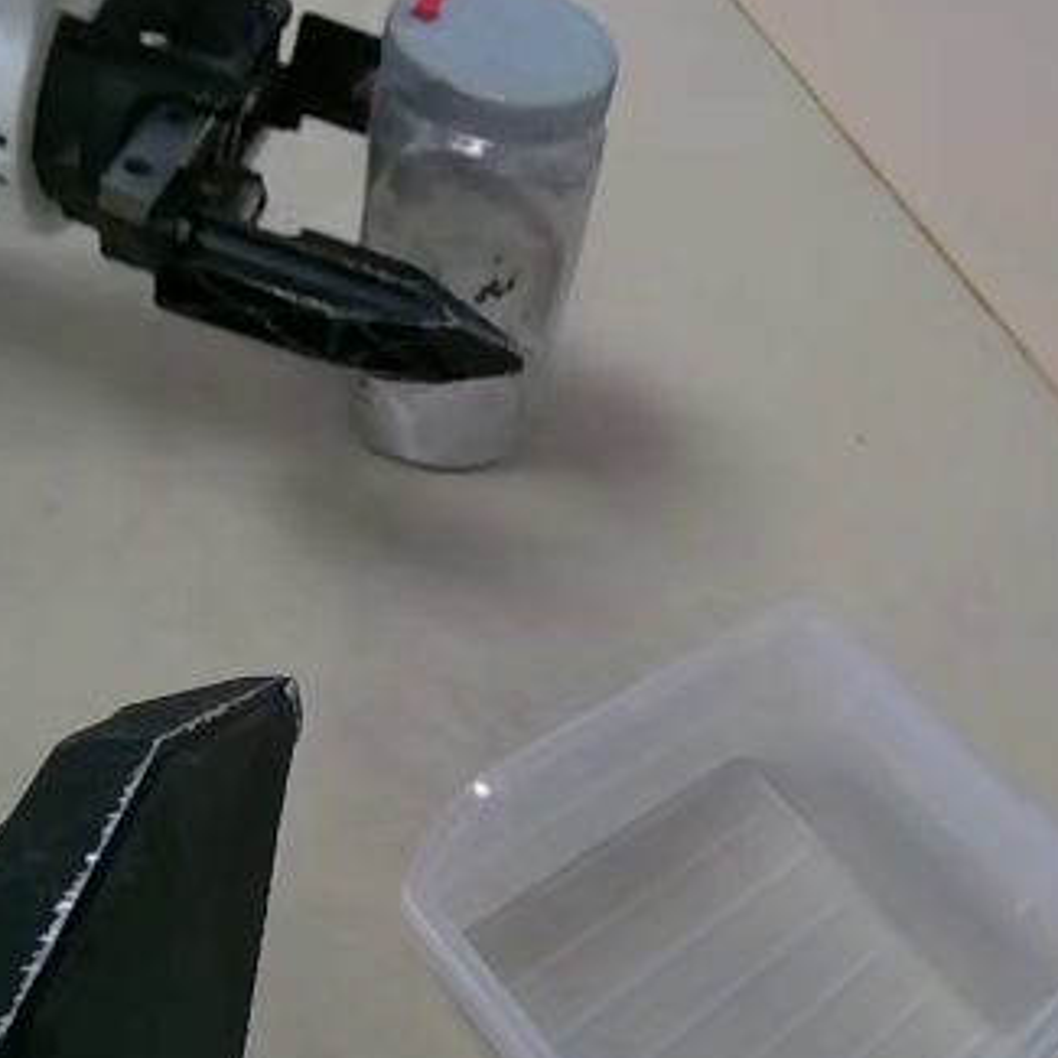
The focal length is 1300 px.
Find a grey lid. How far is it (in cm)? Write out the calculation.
Location: (496, 56)
Edge pixels: (390, 26), (612, 89)
Span in the image = sqrt((612 - 390)^2 + (89 - 26)^2) = 231 px
Actual span ≈ 4.7 cm
Depth = focal length * actual span / span in the image = 1300 * 4.7 / 231 = 26.5 cm
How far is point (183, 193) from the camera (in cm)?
26.0
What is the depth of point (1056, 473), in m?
0.399
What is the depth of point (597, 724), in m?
0.295
